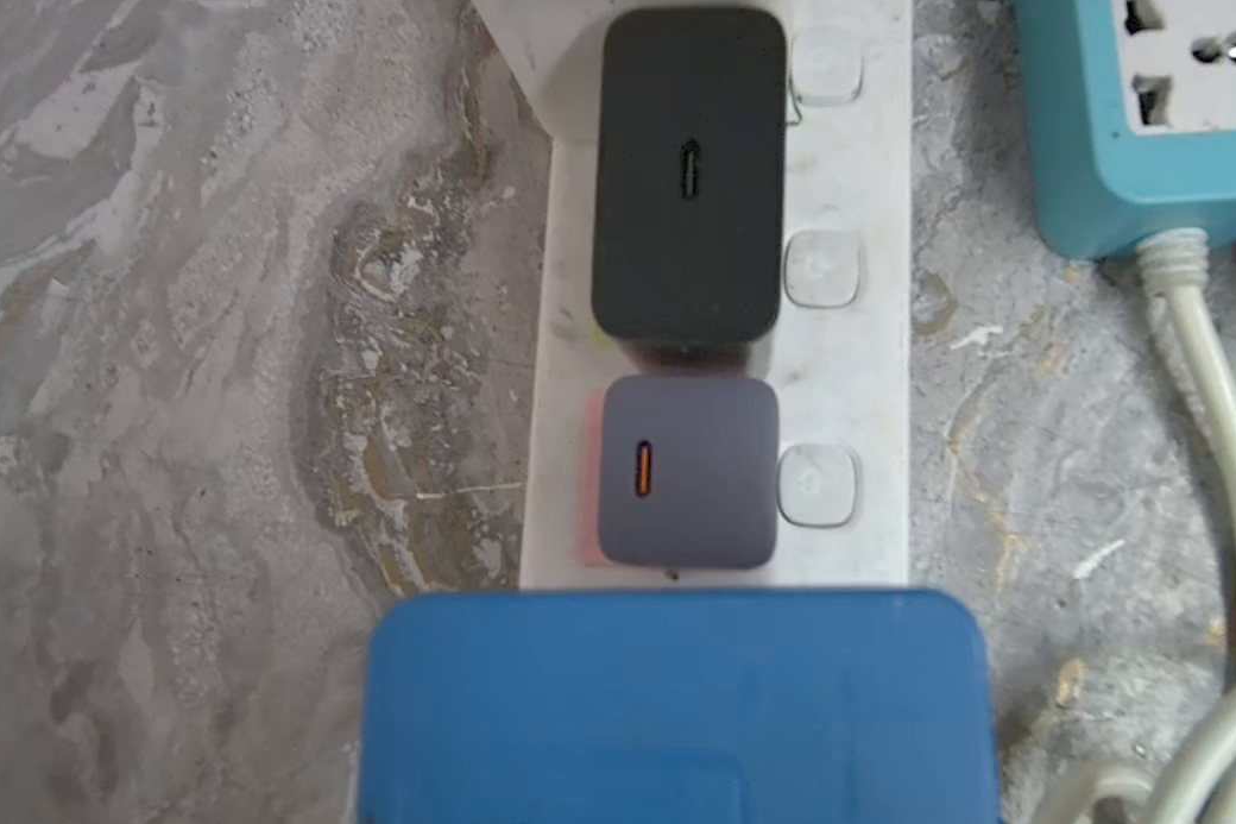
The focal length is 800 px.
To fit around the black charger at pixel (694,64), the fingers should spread 0.027 m.
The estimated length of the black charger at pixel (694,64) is 0.050 m.
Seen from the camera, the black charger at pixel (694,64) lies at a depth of 0.119 m.
